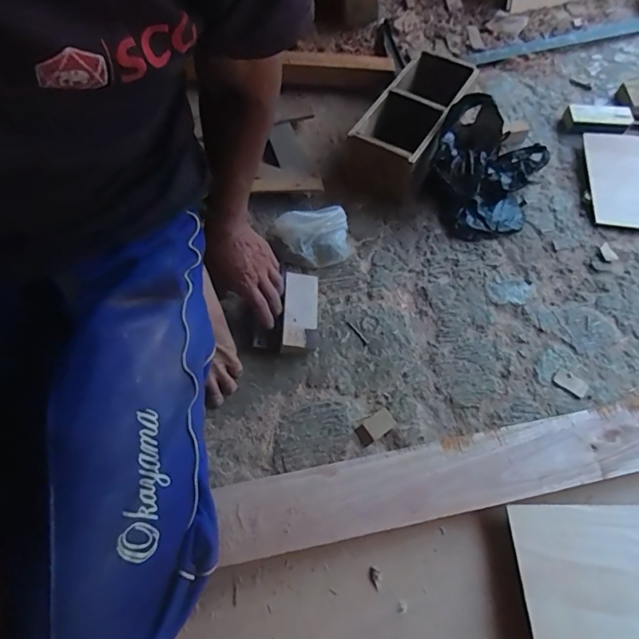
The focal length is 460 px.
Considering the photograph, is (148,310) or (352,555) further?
(352,555)

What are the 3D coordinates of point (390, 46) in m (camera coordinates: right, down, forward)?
(0.157, -0.598, 1.009)

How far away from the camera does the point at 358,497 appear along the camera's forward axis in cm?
50.0

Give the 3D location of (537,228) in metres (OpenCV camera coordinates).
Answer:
(0.399, -0.167, 0.841)

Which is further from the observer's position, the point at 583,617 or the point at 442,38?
the point at 442,38

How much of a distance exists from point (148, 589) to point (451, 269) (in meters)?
0.632

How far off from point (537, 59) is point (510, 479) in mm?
990

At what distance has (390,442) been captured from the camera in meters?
0.634

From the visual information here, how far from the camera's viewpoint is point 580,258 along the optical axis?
0.814 metres

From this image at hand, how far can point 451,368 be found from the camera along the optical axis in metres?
0.689

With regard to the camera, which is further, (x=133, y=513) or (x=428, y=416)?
(x=428, y=416)

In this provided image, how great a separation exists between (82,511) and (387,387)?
433 millimetres

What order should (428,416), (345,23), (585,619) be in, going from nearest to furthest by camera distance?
(585,619) < (428,416) < (345,23)

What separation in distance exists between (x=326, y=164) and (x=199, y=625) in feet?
2.511

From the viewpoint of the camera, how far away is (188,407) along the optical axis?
414 mm

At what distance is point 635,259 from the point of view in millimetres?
817

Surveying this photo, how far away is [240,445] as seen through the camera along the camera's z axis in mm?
627

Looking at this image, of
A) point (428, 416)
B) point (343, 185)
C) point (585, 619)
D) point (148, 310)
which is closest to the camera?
point (148, 310)

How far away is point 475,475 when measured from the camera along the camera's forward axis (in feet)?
1.694

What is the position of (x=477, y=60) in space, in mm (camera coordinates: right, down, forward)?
(359, -590, 1047)

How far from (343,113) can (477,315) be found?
0.511 m

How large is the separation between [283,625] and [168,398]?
269 millimetres

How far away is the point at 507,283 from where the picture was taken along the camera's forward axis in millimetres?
776
